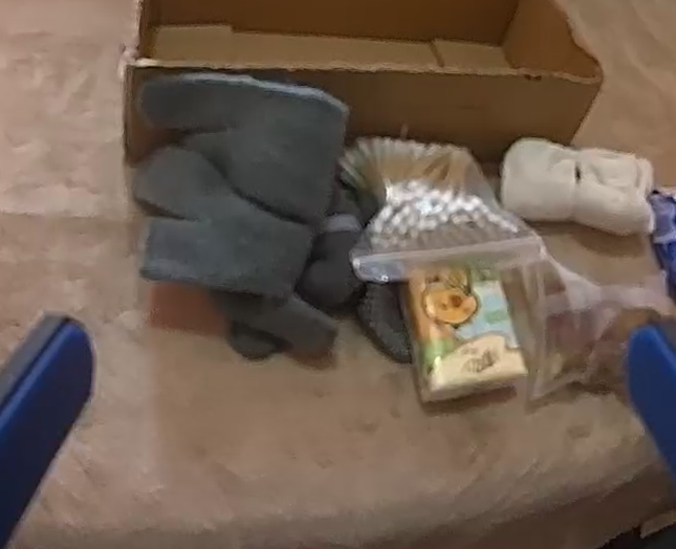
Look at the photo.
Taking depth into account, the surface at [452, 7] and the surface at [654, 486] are 33.4 cm apart.
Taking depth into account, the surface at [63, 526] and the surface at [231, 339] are 11.2 cm apart.
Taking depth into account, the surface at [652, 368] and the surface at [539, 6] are 33.4 cm apart.
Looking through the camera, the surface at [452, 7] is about 39.6 cm away.
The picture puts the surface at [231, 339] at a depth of 27.9 cm.
